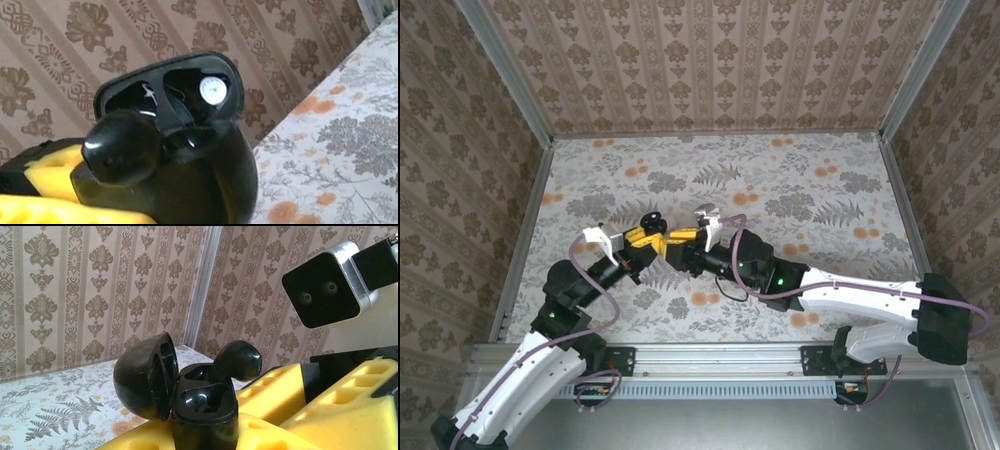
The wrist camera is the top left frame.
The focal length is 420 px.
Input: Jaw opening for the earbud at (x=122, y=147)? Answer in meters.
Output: It's about 0.016 meters across.
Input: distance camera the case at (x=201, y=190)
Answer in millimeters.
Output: I'd say 87 millimeters.
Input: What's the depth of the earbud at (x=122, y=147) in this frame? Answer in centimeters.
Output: I'd estimate 8.1 centimeters.
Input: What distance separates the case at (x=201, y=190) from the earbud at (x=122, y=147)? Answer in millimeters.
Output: I'd say 19 millimeters.
